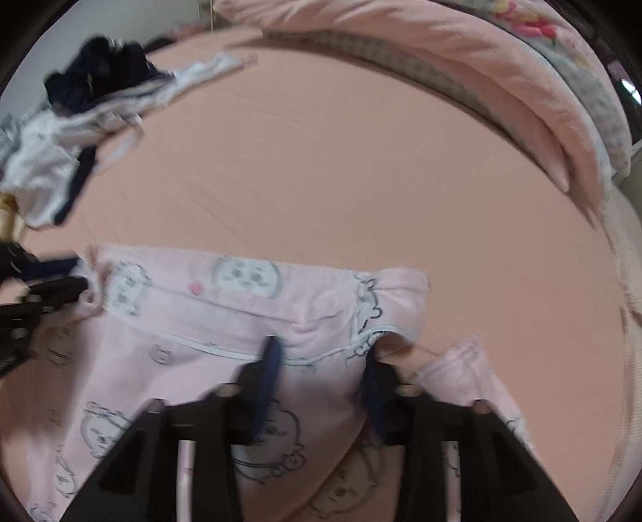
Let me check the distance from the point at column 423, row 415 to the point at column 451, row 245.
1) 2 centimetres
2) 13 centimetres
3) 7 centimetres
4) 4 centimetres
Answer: 2) 13 centimetres
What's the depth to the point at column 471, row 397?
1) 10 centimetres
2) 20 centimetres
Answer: 1) 10 centimetres
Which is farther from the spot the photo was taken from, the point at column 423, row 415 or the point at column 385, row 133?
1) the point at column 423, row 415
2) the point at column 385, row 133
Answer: 2) the point at column 385, row 133
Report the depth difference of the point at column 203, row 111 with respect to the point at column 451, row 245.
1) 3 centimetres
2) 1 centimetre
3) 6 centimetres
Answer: 3) 6 centimetres
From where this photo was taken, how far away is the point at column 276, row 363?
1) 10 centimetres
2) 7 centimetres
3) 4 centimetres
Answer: 1) 10 centimetres
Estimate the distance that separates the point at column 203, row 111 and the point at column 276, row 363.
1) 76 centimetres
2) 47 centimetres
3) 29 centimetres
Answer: 3) 29 centimetres
